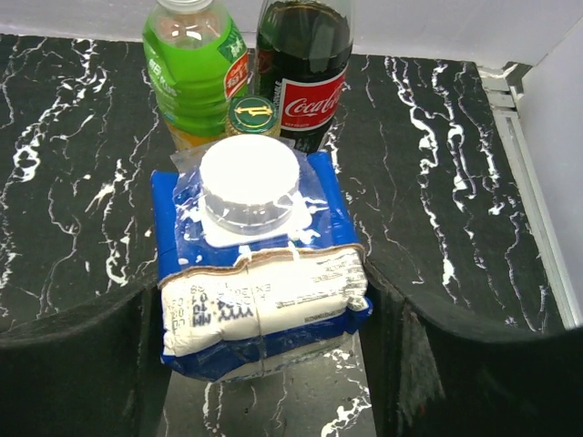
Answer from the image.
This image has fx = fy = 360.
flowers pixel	not in this picture
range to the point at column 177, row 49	19.6 cm
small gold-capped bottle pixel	column 253, row 114
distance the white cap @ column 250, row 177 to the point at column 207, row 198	1.4 cm
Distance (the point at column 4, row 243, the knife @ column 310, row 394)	not visible
